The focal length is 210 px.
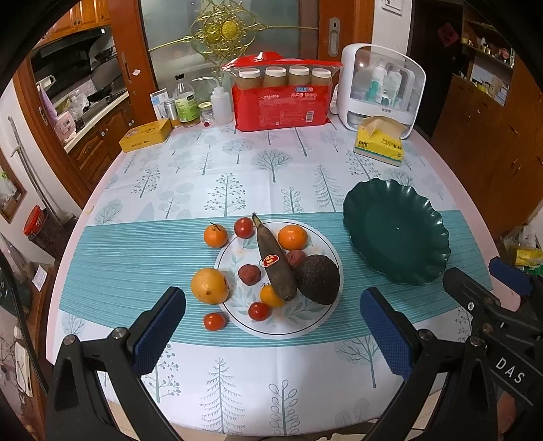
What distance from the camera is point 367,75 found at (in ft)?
1.575

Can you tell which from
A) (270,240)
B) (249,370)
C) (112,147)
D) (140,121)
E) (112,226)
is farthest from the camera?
(112,147)

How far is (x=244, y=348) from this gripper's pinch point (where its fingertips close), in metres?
0.179

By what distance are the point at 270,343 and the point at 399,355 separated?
8.87 inches

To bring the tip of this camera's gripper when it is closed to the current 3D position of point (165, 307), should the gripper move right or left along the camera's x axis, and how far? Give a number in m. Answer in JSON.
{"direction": "left", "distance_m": 0.050}

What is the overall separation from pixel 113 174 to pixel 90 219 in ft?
0.586

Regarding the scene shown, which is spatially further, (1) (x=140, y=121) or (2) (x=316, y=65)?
(1) (x=140, y=121)

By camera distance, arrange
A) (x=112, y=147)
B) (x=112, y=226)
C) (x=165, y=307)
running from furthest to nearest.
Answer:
(x=112, y=147)
(x=112, y=226)
(x=165, y=307)

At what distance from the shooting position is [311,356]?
242 mm

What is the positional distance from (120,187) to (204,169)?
25.8cm

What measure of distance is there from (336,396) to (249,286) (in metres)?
0.209

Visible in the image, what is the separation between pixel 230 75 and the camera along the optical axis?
0.419 metres

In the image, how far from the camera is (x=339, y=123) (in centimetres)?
60.3

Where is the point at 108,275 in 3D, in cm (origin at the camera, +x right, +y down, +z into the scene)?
(-31.9, 9.0, 31.2)

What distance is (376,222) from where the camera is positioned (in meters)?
0.360

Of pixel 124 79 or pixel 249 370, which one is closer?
pixel 249 370

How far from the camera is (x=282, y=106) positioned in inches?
19.78

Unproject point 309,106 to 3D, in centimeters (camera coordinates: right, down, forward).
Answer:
(11.1, -35.4, 51.5)

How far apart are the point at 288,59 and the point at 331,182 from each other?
1.164 feet

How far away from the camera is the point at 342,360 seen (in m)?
0.234

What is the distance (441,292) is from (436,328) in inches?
2.74

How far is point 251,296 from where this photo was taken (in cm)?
29.6

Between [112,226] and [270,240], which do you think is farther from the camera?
[112,226]

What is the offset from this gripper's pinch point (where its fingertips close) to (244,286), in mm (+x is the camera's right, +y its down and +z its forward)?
(-38, 51, 175)

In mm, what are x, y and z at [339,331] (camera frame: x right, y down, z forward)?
(98, 144, 260)

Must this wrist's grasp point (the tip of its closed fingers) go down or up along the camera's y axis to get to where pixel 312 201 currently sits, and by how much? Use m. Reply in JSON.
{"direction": "up", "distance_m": 0.090}

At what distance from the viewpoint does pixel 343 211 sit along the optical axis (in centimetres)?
34.8
